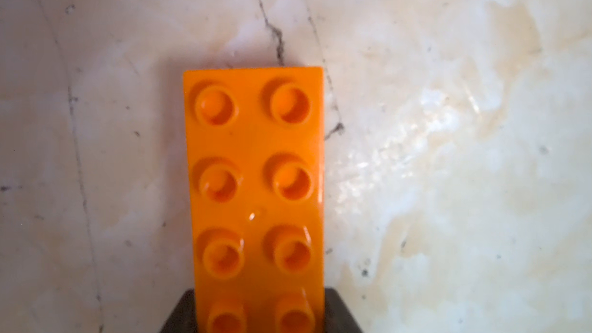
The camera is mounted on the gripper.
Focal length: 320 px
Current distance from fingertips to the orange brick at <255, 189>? 1.6in.
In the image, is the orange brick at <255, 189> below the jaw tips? No.
